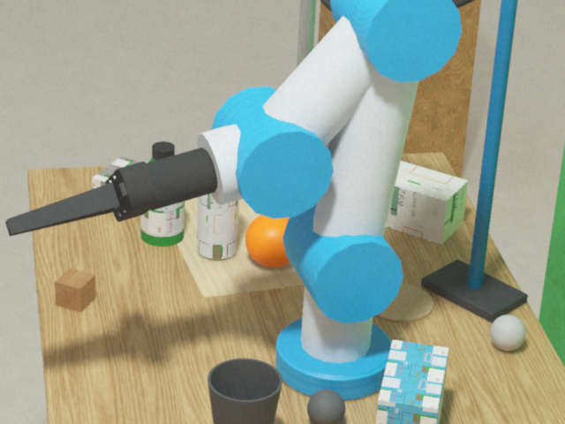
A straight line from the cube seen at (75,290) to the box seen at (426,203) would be 0.49 m long.
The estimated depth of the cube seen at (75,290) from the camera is 1.96 m.
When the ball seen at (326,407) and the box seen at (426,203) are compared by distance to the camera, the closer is the ball.
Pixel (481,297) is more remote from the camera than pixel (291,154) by 0.33 m.
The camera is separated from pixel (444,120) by 3.99 m.
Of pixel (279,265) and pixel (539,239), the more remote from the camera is pixel (539,239).
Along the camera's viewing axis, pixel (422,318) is 2.00 m out.
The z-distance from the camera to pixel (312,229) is 1.80 m.
